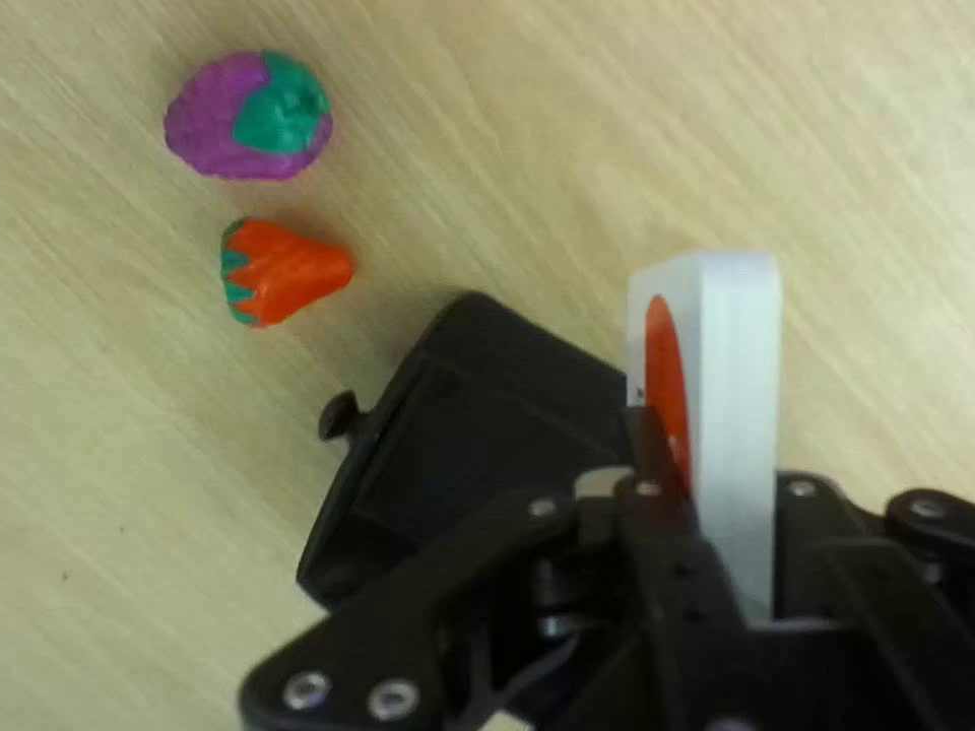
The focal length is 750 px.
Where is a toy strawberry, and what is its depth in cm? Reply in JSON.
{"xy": [285, 269], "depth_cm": 29.5}
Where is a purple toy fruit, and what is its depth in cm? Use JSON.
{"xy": [218, 127], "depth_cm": 26.5}
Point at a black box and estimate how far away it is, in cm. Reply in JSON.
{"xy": [486, 436], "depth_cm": 34.5}
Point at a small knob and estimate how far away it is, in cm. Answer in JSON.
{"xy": [340, 415], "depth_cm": 33.1}
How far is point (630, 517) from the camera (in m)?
0.118
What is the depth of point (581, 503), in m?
0.128
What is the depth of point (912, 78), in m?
0.260
